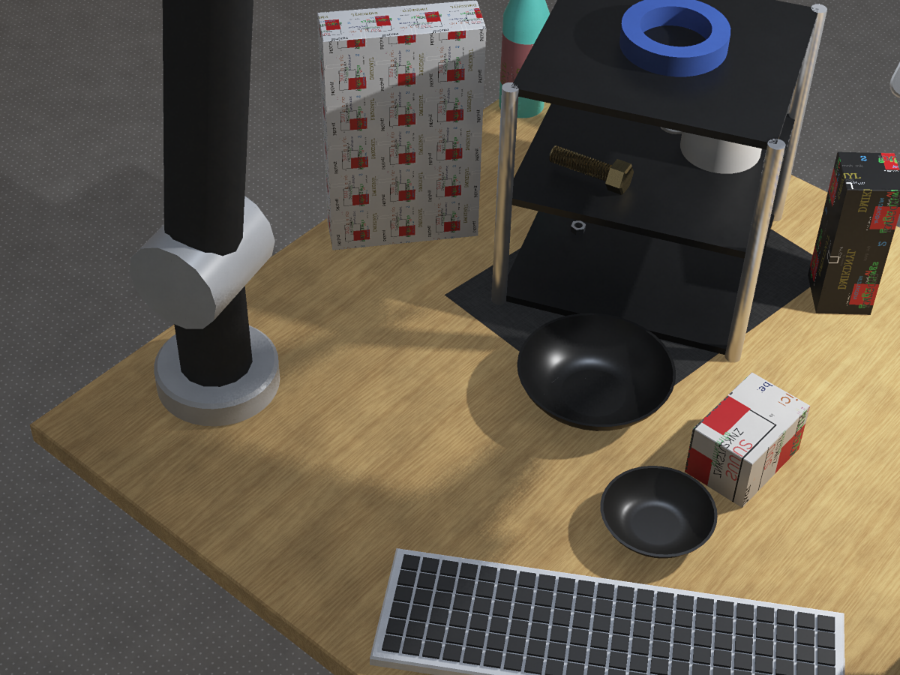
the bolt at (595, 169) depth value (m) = 1.70
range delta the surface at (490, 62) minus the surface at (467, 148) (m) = 1.67
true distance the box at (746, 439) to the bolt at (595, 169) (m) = 0.34
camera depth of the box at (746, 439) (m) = 1.57
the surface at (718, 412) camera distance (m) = 1.59
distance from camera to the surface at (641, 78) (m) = 1.61
